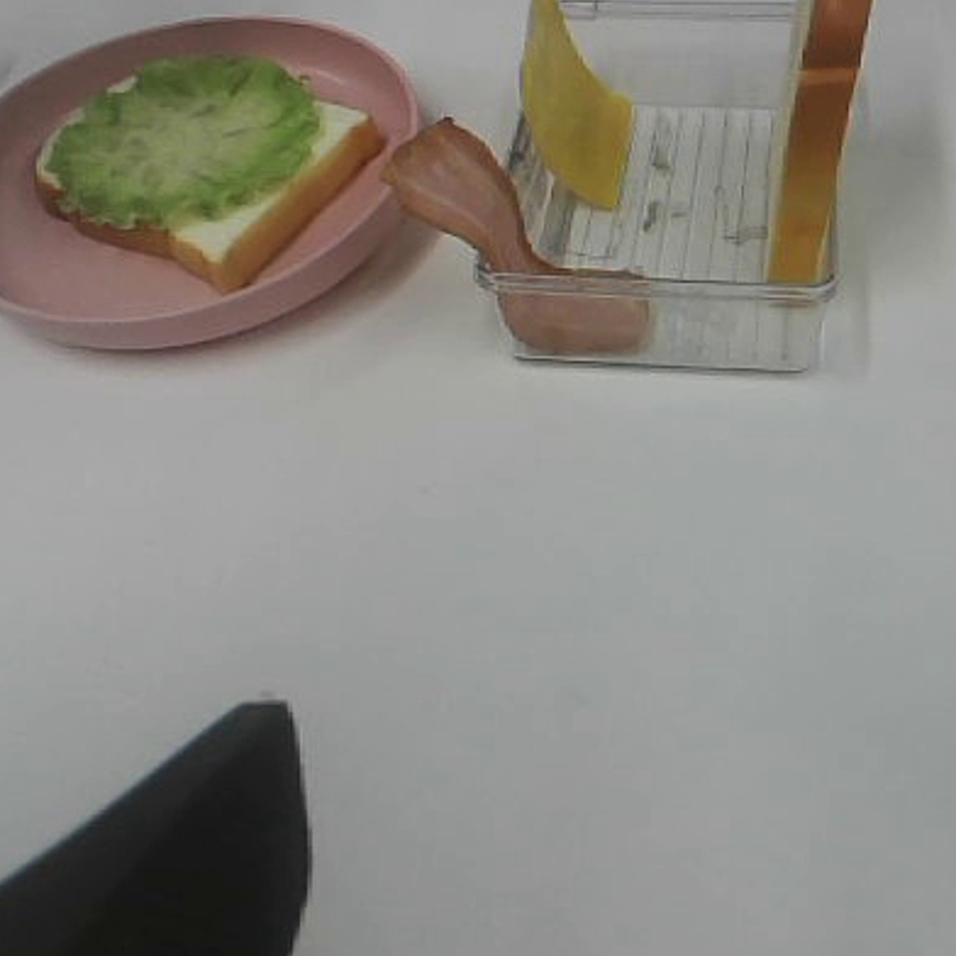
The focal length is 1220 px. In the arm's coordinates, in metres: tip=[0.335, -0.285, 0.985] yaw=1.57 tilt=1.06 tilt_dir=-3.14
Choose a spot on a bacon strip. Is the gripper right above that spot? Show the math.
Bacon strip: at (459, 184)
Where the gripper would land: below the image
Gap right in the image ≈ -0.064 m
Gap up in the image ≈ 0.305 m
Image right, in the arm's axes = (cos(yaw), sin(yaw)) = (cos(1.57), sin(1.57)) = (0.001, 1.000)
Image up, in the arm's axes = (-sin(yaw), cos(yaw)) = (-1.000, 0.001)
Move = gap right × image right + gap up × image up = -0.064 × (0.001, 1.000) + 0.305 × (-1.000, 0.001) = (-0.305, -0.064) m
New position = tip + move = (0.335, -0.285) + (-0.305, -0.064) = (0.030, -0.349) m
Distance to move = √((-0.305)² + (-0.064)²) = 0.312 m
Lined up (within 0.02 m)? 0.312 ≥ 0.02, so no
